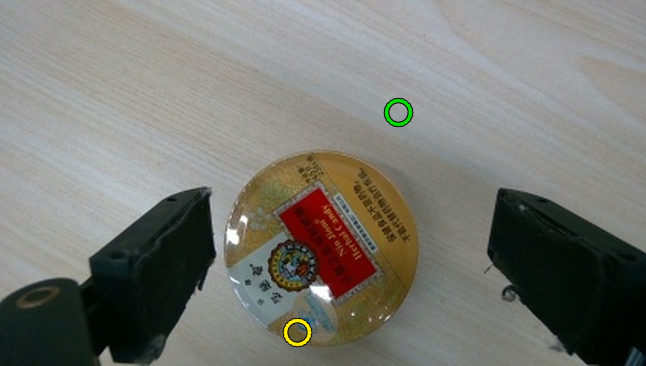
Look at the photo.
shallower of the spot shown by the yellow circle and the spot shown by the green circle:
The spot shown by the yellow circle
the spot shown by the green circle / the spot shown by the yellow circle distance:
9.8 centimetres
